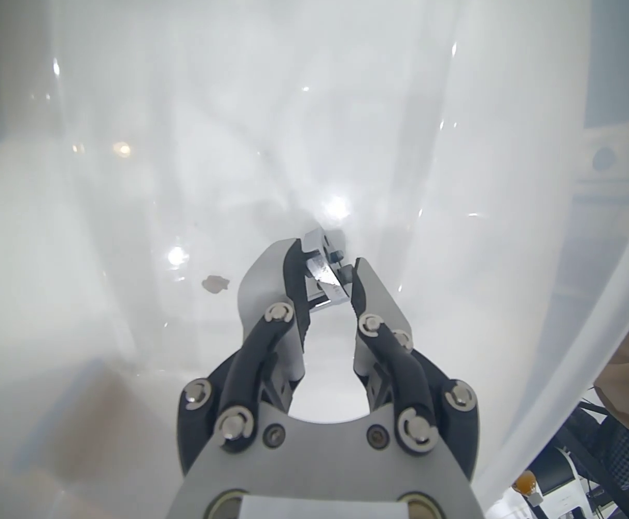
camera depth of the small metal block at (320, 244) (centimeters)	13.1
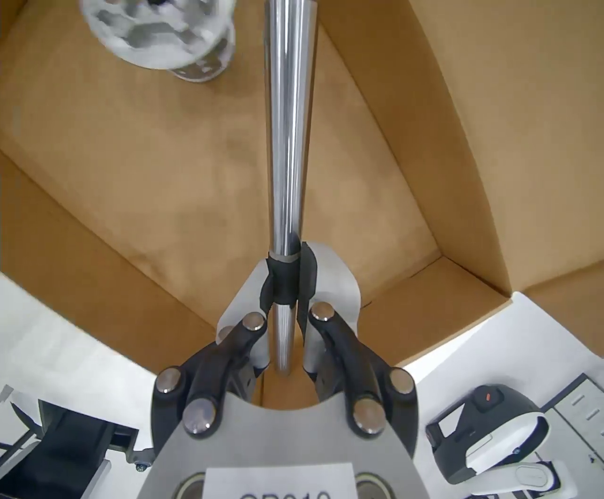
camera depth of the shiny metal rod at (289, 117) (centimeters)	8.0
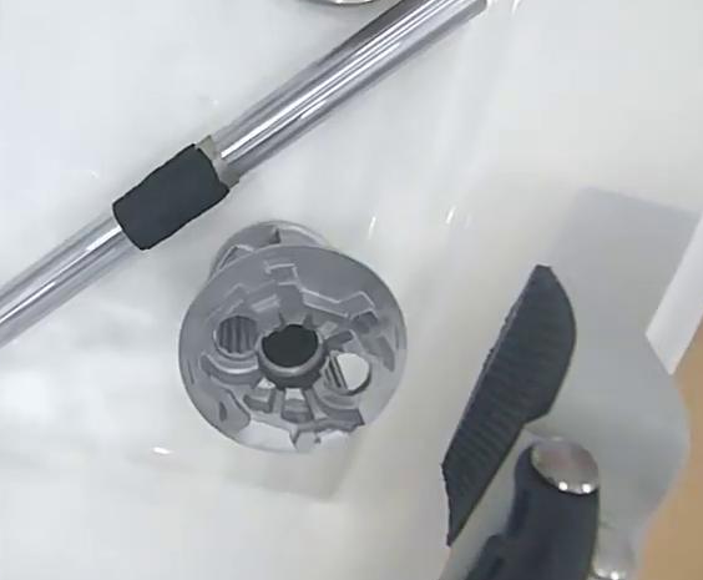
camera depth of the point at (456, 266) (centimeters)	22.0
